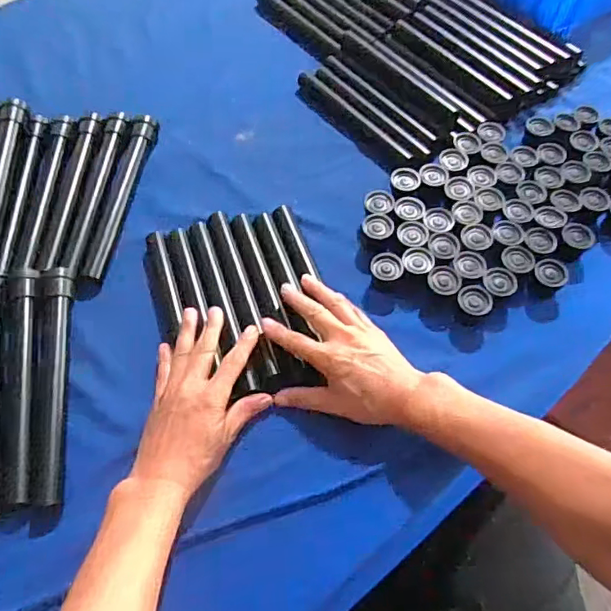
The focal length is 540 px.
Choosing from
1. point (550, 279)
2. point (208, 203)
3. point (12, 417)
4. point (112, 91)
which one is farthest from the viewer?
point (112, 91)

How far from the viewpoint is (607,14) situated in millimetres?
833

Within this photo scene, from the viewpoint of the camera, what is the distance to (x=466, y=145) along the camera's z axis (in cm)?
66.7

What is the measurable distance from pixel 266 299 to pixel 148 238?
0.526 ft

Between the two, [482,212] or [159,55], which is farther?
[159,55]

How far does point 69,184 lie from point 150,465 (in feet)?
1.263

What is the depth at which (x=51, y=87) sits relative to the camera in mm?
769

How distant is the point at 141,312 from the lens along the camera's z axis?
59.1 cm

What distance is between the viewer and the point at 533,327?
0.586m

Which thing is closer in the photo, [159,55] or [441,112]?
[441,112]

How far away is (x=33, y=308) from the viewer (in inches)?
22.64

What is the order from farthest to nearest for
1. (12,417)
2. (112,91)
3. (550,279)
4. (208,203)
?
(112,91) → (208,203) → (550,279) → (12,417)

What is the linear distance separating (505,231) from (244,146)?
35.5cm

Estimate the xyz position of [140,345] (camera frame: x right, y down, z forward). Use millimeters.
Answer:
(-171, 41, 568)

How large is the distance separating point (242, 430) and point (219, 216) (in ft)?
0.837

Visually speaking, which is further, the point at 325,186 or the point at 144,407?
the point at 325,186

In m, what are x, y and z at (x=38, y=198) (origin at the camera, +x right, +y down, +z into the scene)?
(-0.321, -0.130, 0.653)

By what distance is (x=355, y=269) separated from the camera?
0.615 metres

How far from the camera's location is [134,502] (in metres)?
0.433

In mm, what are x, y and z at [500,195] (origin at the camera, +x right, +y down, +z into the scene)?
(227, -128, 617)

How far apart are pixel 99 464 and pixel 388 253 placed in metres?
0.356

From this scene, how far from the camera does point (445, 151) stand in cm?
66.0

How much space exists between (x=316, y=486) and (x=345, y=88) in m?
0.524
